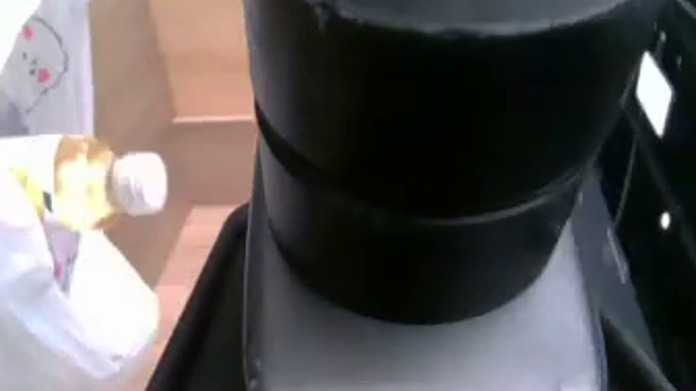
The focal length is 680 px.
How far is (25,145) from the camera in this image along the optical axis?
41.2cm

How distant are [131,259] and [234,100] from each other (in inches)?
10.49

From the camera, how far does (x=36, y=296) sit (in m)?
0.385

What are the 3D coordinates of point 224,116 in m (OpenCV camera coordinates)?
(-0.173, -0.108, 0.942)

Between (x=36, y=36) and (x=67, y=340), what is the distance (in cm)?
23.2

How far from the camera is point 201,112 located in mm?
942

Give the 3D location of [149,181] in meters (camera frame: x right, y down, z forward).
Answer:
(-0.125, -0.009, 0.419)

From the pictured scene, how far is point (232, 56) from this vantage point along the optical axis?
2.939 feet

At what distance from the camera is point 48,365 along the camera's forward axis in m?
0.414

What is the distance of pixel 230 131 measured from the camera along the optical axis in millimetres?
934

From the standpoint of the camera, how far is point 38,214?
406mm

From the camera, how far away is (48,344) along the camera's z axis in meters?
0.402

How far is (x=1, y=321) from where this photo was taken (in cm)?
38.1

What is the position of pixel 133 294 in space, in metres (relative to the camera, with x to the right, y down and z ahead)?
(-0.181, 0.083, 0.554)

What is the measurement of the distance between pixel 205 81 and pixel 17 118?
0.406m
